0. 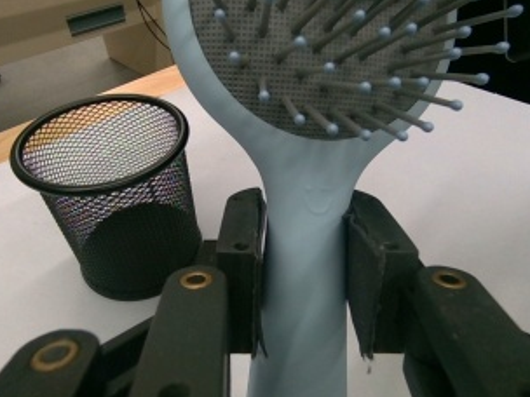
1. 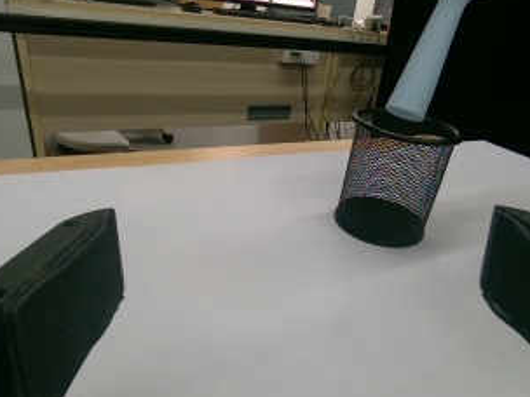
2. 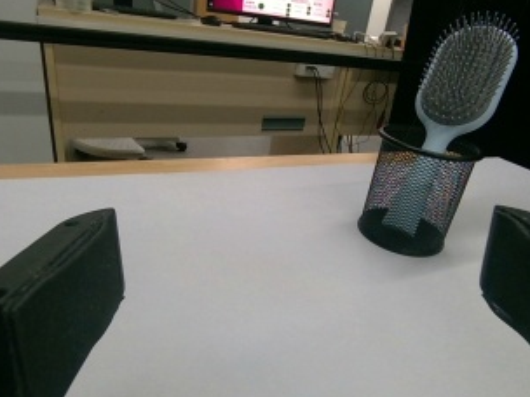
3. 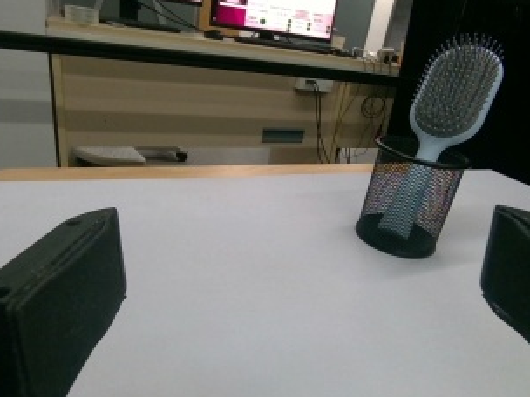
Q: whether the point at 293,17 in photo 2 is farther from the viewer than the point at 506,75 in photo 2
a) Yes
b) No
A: a
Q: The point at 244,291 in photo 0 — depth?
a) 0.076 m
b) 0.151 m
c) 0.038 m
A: a
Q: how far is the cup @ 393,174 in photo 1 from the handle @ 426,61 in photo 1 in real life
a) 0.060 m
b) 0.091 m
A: b
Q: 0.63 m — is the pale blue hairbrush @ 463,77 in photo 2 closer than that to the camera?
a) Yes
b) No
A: a
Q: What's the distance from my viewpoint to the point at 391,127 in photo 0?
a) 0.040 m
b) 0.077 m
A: b
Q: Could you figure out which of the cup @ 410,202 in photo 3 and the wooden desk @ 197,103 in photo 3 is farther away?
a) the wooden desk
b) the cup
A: a
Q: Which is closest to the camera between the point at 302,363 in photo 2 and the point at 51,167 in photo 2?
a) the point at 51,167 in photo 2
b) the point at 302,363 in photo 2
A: b
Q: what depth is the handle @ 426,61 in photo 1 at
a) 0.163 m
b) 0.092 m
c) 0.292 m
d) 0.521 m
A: c
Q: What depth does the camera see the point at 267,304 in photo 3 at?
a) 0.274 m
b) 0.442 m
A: a
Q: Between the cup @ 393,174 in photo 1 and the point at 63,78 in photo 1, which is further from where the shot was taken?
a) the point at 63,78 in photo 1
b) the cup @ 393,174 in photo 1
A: a
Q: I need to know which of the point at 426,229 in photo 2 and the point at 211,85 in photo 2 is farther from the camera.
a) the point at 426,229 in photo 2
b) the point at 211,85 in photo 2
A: b
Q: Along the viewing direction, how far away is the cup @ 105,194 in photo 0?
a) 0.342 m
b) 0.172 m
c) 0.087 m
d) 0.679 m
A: b
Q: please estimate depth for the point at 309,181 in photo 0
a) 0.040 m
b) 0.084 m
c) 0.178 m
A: b
